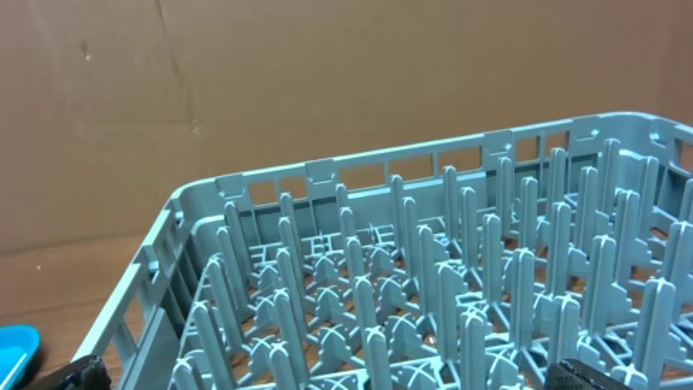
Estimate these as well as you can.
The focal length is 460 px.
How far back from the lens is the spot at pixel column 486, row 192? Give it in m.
0.484 m
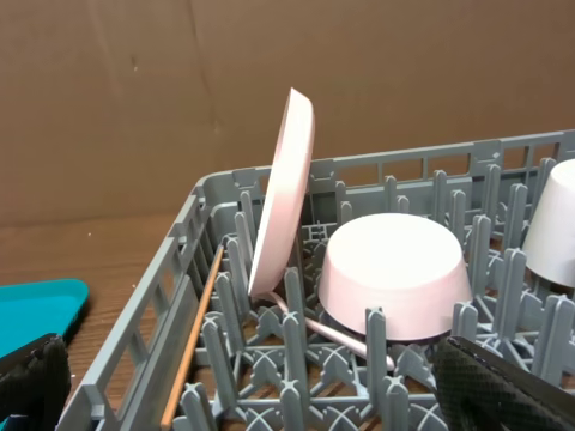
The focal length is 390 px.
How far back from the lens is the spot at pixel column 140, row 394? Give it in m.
0.244 m
